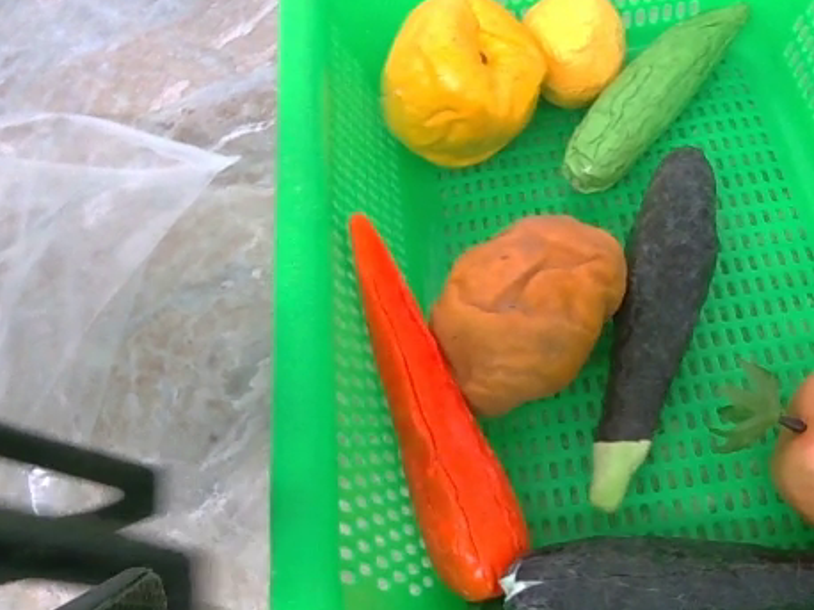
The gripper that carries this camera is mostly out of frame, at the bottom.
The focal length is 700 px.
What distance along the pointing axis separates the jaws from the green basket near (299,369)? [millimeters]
123
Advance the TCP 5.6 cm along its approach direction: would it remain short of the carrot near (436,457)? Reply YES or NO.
YES
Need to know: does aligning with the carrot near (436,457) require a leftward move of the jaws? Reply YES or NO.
YES
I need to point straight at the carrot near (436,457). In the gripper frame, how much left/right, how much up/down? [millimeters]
left: 22; down: 69
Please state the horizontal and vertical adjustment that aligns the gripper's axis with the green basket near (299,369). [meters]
left: 0.062; down: 0.028
